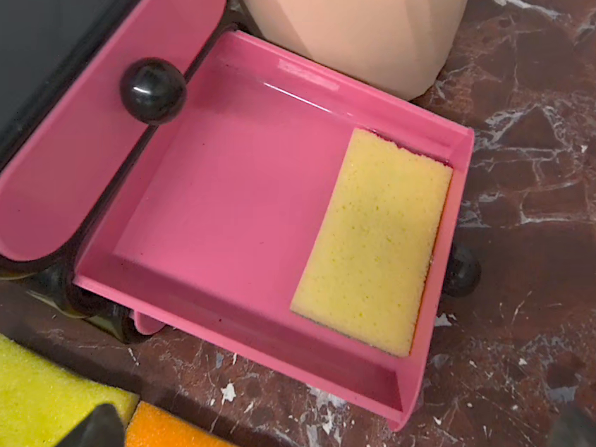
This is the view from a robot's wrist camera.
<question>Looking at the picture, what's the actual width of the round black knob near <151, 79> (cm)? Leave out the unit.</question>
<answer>2.9</answer>
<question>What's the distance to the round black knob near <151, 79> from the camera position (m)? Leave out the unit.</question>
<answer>0.224</answer>
